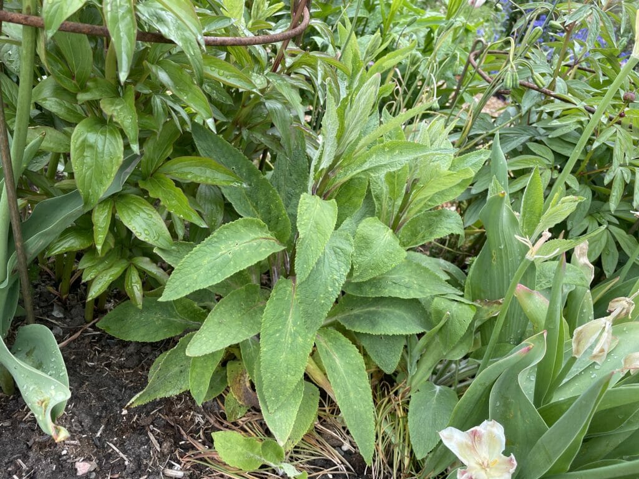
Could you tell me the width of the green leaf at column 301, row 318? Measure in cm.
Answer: approximately 6.2 centimetres
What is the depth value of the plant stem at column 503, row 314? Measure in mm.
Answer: approximately 833 millimetres
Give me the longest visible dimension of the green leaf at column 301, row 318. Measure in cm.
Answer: approximately 20.6 centimetres
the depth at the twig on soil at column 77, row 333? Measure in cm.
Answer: approximately 103.7 centimetres
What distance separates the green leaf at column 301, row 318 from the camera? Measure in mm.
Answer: approximately 876 millimetres
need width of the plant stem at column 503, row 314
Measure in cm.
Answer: approximately 0.8 centimetres
